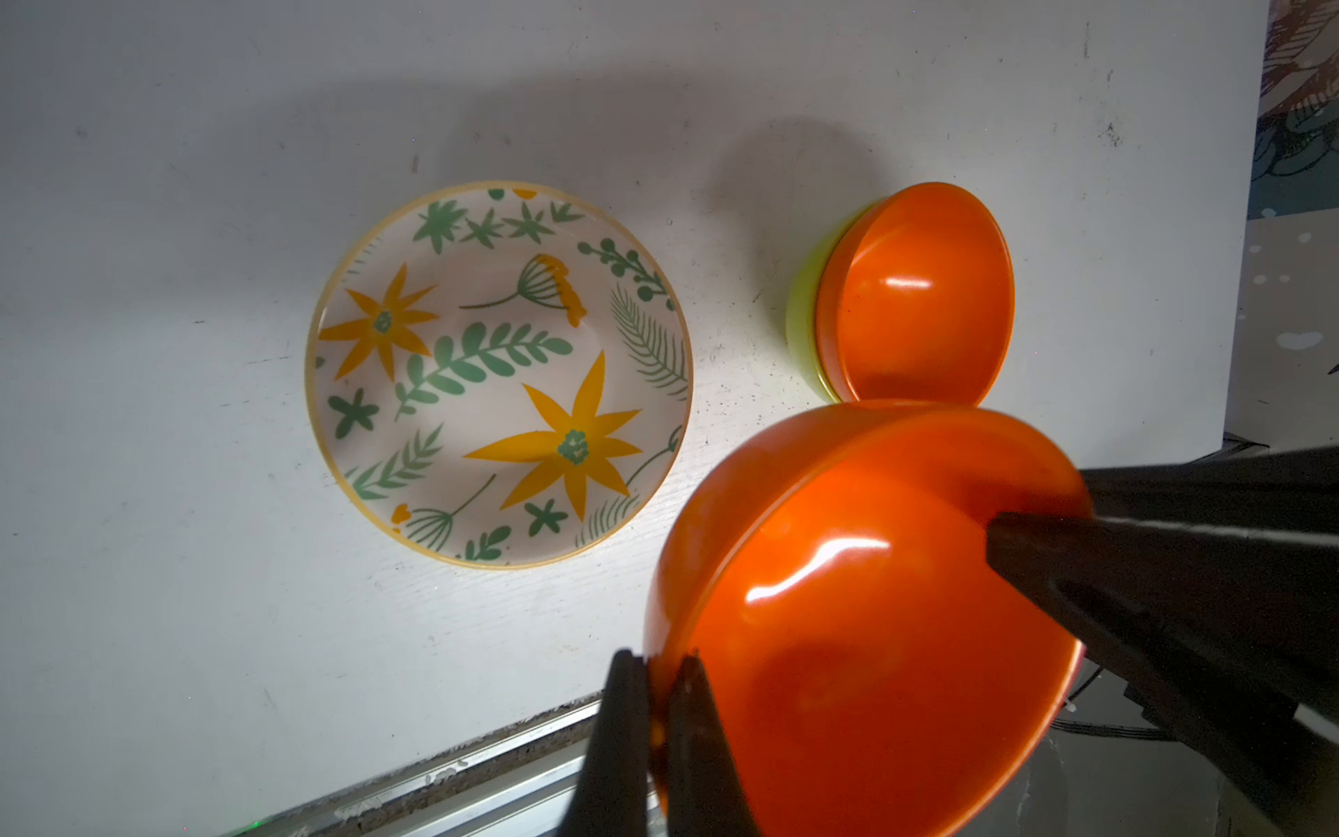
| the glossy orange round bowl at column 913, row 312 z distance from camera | 26.8 centimetres |
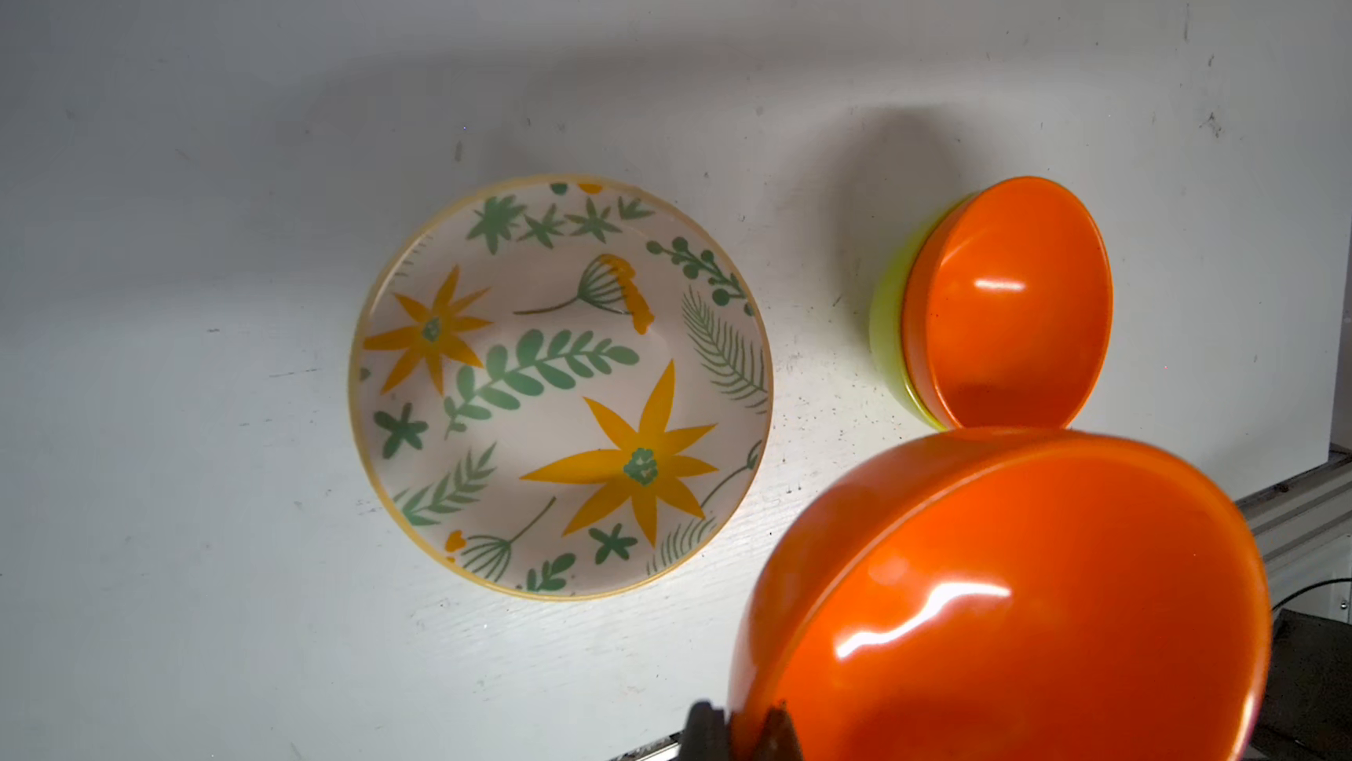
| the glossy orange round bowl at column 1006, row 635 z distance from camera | 13.6 centimetres |
